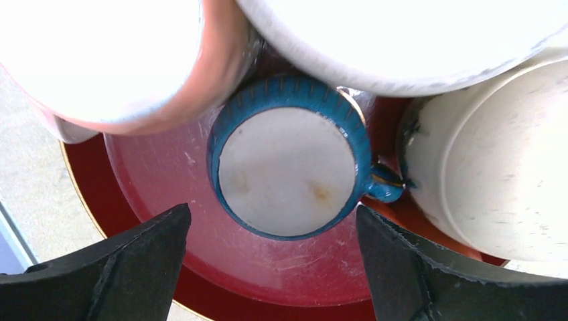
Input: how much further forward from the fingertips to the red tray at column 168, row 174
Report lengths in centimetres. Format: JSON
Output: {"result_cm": 4.8}
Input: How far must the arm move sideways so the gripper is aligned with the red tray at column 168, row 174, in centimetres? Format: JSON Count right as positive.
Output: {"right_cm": -7.6}
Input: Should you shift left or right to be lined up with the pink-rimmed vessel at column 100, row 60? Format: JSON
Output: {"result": "left"}
